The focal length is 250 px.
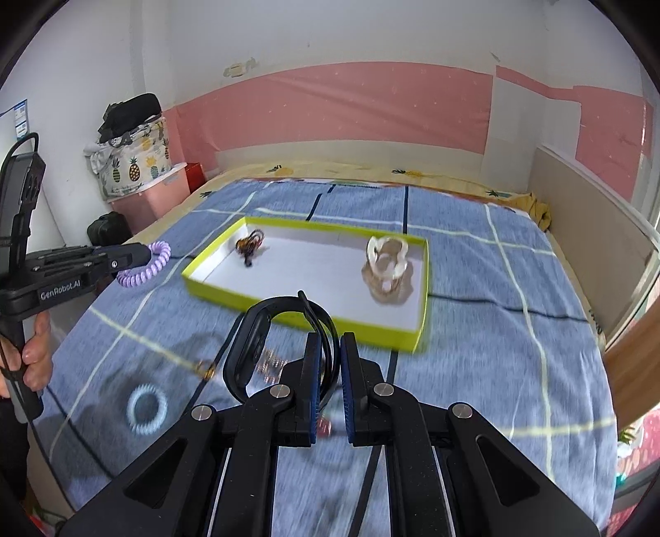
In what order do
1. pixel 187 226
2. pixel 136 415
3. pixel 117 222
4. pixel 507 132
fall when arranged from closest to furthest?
pixel 136 415 < pixel 187 226 < pixel 507 132 < pixel 117 222

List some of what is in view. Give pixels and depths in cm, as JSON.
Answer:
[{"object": "black wristband", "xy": [264, 335], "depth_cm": 12.4}]

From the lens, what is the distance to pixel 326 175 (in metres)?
1.297

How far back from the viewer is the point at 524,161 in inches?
37.48

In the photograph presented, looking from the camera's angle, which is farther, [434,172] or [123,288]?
[434,172]

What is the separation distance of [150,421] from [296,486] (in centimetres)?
14.7

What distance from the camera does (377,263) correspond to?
267 millimetres

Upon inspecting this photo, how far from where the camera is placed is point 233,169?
1559 millimetres

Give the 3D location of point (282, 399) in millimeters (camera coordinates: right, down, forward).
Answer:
(-13, 34, 65)

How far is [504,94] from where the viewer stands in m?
0.785

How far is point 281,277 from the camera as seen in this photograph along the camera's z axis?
30.8cm

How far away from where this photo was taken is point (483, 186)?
1.148 metres

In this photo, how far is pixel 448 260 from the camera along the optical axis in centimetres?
32.3

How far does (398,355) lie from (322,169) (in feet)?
4.434

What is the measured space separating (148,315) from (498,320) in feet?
1.399

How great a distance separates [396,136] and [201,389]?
1382mm

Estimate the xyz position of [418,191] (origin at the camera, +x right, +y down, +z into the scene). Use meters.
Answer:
(0.177, -0.169, 0.458)

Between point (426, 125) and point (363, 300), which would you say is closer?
point (363, 300)
